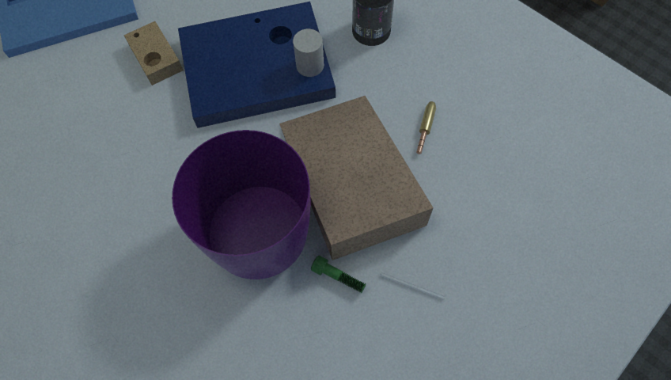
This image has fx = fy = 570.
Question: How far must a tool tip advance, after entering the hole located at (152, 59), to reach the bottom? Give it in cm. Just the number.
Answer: 1.4

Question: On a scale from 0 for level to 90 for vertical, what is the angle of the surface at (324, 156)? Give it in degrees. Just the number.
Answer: 16

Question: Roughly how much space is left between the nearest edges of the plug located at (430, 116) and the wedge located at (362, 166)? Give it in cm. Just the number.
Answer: 2.5

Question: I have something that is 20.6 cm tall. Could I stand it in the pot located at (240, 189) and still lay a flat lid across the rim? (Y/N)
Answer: N.

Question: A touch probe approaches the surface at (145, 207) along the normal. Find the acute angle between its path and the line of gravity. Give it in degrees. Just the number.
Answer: 0

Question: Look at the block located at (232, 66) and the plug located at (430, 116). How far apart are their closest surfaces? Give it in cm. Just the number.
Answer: 11.0

